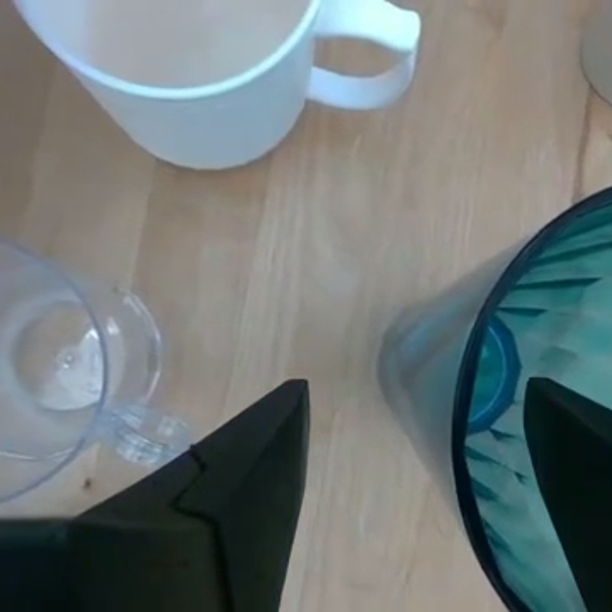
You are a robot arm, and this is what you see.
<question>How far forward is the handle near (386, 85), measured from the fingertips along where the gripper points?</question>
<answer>Roughly 4.6 inches.</answer>
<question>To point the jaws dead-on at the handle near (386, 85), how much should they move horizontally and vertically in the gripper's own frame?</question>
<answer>Left: 0.2 inches / up: 2.5 inches.</answer>
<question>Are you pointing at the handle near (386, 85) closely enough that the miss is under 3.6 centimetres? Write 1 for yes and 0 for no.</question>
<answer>0</answer>
